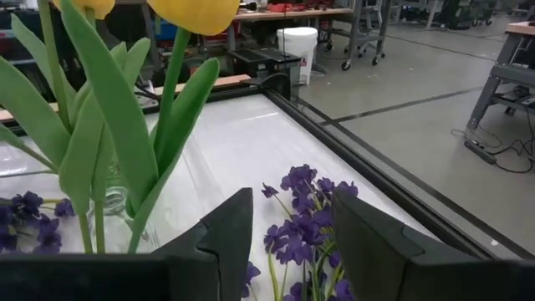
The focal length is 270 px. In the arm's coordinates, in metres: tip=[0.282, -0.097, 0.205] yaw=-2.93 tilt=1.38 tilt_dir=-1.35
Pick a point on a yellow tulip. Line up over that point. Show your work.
Yellow tulip: pixel (203, 16)
Going straight down, the gripper lands: below the picture
Error right in the picture ≈ -0.029 m
Error up in the picture ≈ 0.013 m
Picture right, in the arm's axes = (cos(yaw), sin(yaw)) = (cos(-2.93), sin(-2.93)) = (-0.978, -0.210)
Picture up, in the arm's axes = (-sin(yaw), cos(yaw)) = (0.210, -0.978)
Move = error right × picture right + error up × picture up = -0.029 × (-0.978, -0.210) + 0.013 × (0.210, -0.978) = (0.031, -0.007) m
Target = tip + move = (0.282, -0.097) + (0.031, -0.007) = (0.313, -0.104) m
Length of the move = √(0.031² + (-0.007)²) = 0.032 m
Lined up already (within 0.02 m)? 0.032 ≥ 0.02, so no
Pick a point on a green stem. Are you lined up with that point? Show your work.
Green stem: pixel (62, 97)
Going straight down, the gripper lands: below the picture
Error right in the picture ≈ -0.122 m
Error up in the picture ≈ 0.056 m
Picture right, in the arm's axes = (cos(yaw), sin(yaw)) = (cos(-2.93), sin(-2.93)) = (-0.978, -0.210)
Picture up, in the arm's axes = (-sin(yaw), cos(yaw)) = (0.210, -0.978)
Move = error right × picture right + error up × picture up = -0.122 × (-0.978, -0.210) + 0.056 × (0.210, -0.978) = (0.131, -0.029) m
Target = tip + move = (0.282, -0.097) + (0.131, -0.029) = (0.413, -0.126) m
Length of the move = √(0.131² + (-0.029)²) = 0.134 m
Lined up (within 0.02 m)? 0.134 ≥ 0.02, so no
